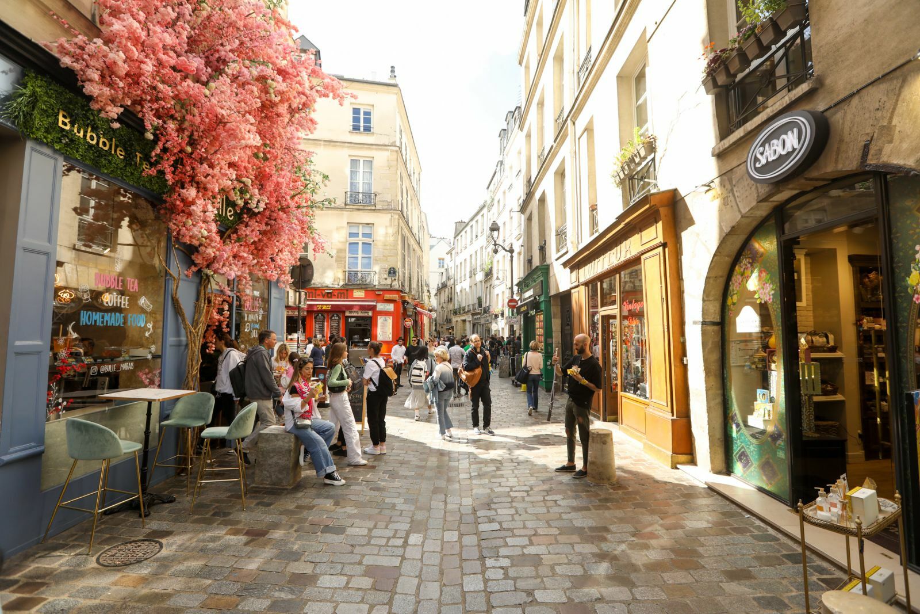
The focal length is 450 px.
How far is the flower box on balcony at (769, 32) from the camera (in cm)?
434.4
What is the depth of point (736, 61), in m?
4.824
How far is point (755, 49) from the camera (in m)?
4.609
